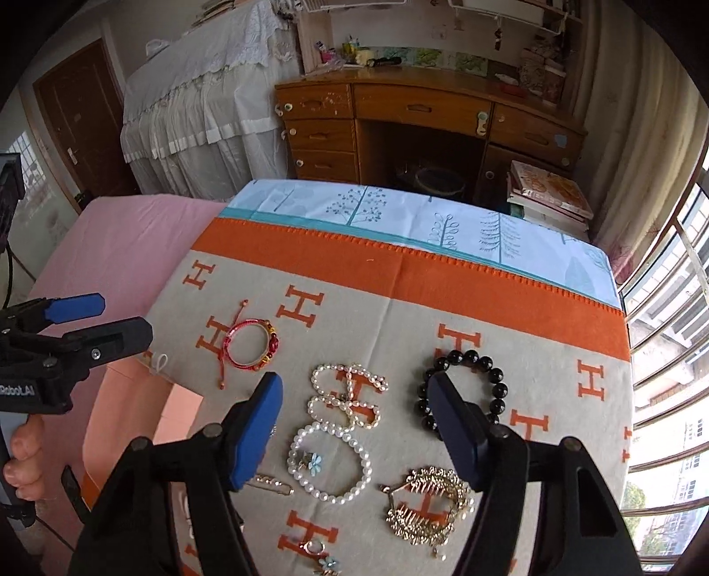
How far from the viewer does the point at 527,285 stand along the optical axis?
0.28 metres

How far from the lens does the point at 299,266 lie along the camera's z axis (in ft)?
1.07

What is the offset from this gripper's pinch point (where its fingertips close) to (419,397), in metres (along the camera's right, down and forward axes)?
(0.056, 0.045, 0.097)

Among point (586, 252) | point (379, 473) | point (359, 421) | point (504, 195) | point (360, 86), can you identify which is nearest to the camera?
point (379, 473)

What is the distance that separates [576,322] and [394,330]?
23.0 centimetres

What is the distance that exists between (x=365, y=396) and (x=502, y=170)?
92.6cm

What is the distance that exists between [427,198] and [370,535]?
0.43 m

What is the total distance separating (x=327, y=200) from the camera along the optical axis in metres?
0.40

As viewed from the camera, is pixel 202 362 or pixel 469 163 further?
pixel 469 163

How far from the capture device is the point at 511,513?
0.131ft

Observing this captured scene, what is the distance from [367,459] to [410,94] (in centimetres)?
98.8

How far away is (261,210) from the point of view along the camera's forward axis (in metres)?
0.40

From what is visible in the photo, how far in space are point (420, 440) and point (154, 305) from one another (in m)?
0.39

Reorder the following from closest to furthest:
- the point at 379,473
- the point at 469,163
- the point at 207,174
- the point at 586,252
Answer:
the point at 379,473 → the point at 586,252 → the point at 469,163 → the point at 207,174

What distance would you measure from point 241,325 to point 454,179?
117.2 cm

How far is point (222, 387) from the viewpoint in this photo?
0.25 meters

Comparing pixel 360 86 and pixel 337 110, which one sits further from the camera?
pixel 337 110

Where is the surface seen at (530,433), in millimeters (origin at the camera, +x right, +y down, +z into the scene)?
(165, 121, 196)

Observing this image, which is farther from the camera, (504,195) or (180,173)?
(180,173)

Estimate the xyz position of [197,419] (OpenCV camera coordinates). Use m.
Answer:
(-0.166, 0.120, 0.232)

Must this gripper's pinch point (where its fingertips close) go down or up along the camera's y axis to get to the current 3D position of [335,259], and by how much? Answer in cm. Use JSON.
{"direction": "up", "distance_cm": 9.2}

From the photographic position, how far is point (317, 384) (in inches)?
9.71

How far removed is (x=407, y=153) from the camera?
1107 millimetres

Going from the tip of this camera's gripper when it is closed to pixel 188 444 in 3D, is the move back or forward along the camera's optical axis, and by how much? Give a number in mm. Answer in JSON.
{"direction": "back", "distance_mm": 65}

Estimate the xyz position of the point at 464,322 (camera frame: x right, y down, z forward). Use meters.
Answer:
(0.113, 0.018, 0.266)

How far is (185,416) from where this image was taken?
0.719 ft

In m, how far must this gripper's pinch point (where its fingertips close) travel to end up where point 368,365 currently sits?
0.13
